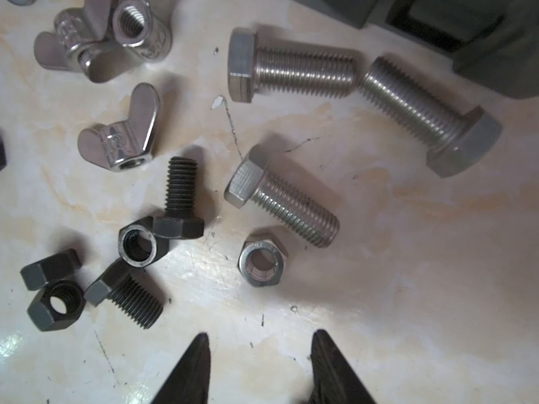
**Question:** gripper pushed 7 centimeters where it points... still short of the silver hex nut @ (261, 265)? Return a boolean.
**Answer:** false

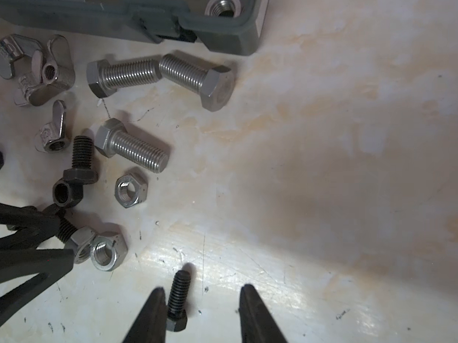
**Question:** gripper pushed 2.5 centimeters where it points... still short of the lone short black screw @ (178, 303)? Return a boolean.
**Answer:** true

